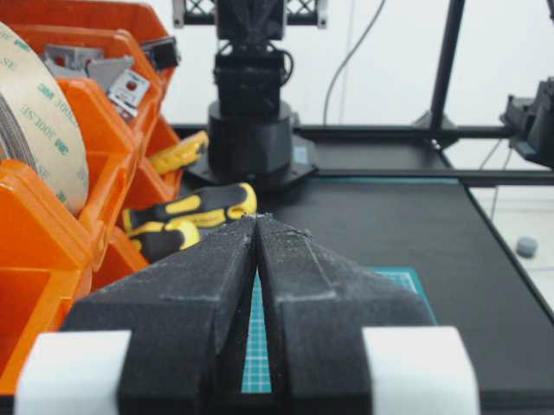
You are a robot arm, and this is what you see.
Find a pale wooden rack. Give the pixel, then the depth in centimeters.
This image doesn't seem to have a pale wooden rack in it.
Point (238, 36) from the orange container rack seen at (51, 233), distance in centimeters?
It's about 50.0 centimetres.
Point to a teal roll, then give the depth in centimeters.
I can't tell, because I don't see any teal roll.
